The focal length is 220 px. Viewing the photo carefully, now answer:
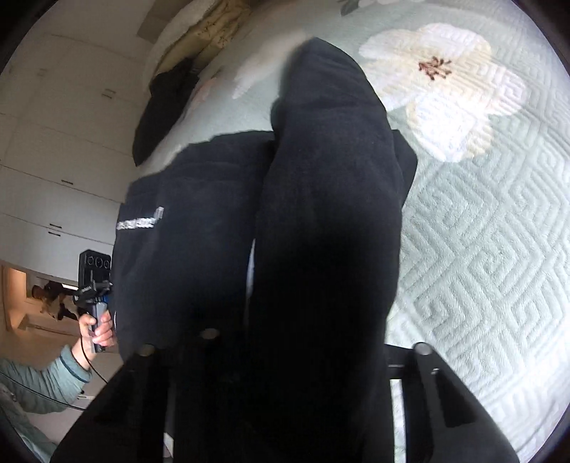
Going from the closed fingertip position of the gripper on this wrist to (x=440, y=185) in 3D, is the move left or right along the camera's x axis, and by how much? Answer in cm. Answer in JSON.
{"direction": "right", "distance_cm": 11.5}

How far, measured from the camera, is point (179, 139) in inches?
22.92

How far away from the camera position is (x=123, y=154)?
4.383 feet

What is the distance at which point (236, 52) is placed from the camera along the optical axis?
0.615 m

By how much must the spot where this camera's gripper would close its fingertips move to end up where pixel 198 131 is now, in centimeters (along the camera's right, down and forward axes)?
(-21.5, -29.8, 33.8)

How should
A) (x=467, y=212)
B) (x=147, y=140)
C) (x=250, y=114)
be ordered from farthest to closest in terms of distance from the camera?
(x=147, y=140) > (x=250, y=114) > (x=467, y=212)

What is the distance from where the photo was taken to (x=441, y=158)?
133 millimetres

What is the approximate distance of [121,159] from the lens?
1.327 metres

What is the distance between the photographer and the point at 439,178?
13.4cm

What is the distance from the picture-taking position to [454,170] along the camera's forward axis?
0.125 m

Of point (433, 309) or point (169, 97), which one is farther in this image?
point (169, 97)

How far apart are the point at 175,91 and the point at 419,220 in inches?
38.80

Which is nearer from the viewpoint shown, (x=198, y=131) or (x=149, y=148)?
(x=198, y=131)

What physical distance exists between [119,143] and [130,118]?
0.264 m

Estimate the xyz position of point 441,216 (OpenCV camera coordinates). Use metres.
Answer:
(0.112, -0.015, 0.129)

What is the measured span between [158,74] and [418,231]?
57.82 inches

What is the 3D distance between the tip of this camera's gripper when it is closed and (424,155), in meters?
0.152

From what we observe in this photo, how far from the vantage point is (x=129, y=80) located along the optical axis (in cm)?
123.0

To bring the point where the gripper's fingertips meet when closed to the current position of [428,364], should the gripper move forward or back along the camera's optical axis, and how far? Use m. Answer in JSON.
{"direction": "back", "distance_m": 0.074}

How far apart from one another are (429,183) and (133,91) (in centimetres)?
228.7

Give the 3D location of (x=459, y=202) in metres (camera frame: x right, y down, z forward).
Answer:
(0.124, -0.025, 0.120)

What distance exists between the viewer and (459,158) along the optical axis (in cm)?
12.1

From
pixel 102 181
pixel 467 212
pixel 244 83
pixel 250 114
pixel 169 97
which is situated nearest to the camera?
pixel 467 212

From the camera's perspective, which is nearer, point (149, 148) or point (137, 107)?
point (149, 148)

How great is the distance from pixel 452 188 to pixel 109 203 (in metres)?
1.857

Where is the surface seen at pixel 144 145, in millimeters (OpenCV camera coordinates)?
(-759, -496, 937)

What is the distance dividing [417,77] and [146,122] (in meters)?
1.184
